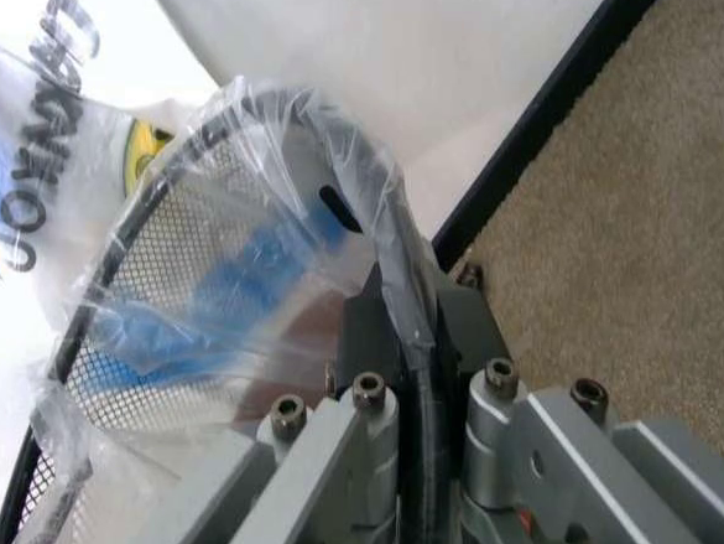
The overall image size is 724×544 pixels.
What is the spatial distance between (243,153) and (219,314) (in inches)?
3.00

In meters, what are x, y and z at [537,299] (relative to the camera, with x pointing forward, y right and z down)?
(0.457, 0.200, 0.023)

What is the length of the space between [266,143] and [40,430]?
0.152m

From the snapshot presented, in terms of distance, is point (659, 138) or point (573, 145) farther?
point (573, 145)

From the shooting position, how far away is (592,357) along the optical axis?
400 millimetres

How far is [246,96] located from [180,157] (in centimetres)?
5.3

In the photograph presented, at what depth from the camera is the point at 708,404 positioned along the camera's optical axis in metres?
0.325

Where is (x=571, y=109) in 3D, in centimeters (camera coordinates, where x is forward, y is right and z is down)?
(48.1, 25.0, -14.5)

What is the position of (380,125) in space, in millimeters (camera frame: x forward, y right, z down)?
(430, 20, -116)

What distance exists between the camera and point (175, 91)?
266 millimetres

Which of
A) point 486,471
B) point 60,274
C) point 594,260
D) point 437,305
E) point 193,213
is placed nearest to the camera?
point 486,471

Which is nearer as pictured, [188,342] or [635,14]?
[188,342]

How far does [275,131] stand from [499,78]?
0.365 m

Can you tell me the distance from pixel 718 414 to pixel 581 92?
0.289 m

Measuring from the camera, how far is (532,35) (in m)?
0.427

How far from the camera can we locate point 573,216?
45.0 cm

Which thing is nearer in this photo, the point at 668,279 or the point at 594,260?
the point at 668,279

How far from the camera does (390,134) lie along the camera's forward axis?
0.437 meters

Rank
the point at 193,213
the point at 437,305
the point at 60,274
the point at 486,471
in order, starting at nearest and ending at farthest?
the point at 486,471 → the point at 437,305 → the point at 193,213 → the point at 60,274

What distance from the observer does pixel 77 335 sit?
0.202 metres

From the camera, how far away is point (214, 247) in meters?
0.203

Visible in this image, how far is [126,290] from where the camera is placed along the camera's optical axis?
0.208 metres

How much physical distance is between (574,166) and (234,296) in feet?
1.357
